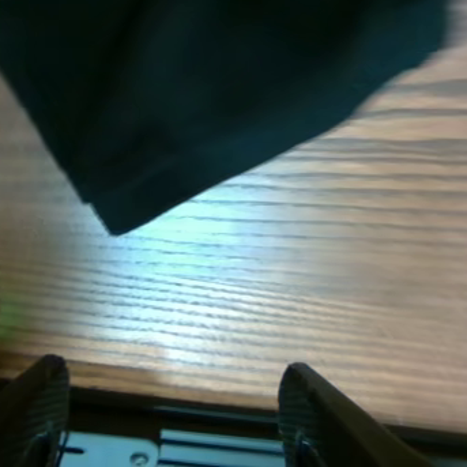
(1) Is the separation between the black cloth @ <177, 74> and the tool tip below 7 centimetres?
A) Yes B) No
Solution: B
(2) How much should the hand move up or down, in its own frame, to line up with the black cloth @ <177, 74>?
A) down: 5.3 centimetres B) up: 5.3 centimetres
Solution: B
